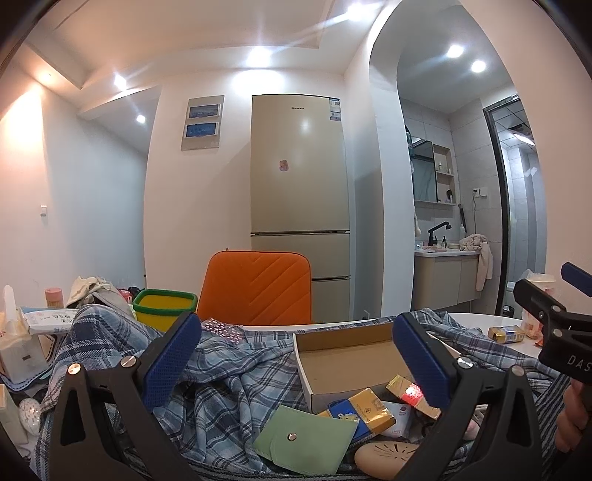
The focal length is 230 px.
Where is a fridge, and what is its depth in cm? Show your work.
Location: (300, 207)
Endpoints: (250, 208), (349, 207)
Apparent size = √((349 − 250)² + (208 − 207)²) = 99 px
Actual size ≈ 52.3 cm
Distance from the camera = focal length × actual size ÷ apparent size = 230 × 52.3 ÷ 99 = 121.5 cm
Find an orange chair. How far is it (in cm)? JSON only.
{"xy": [255, 289], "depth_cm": 63.6}
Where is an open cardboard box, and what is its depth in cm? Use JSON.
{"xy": [348, 363], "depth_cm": 35.1}
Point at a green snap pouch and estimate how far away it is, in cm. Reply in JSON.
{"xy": [303, 440], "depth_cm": 16.1}
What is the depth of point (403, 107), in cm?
172.3
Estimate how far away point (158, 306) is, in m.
0.433
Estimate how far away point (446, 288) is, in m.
1.378
